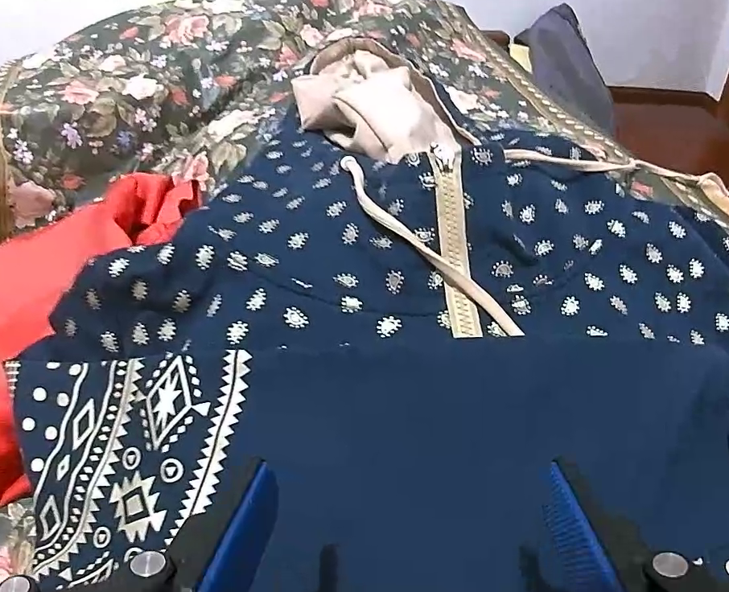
[request] I want the one farther from the camera, the flowered bed cover at column 152, row 64 or the spot at column 549, row 588. Reply in plain English.
[reply] The flowered bed cover at column 152, row 64 is the farther one.
[request] At which pixel can you see the patterned hoodie, and how far away, in m?
[reply] column 369, row 273, 0.255 m
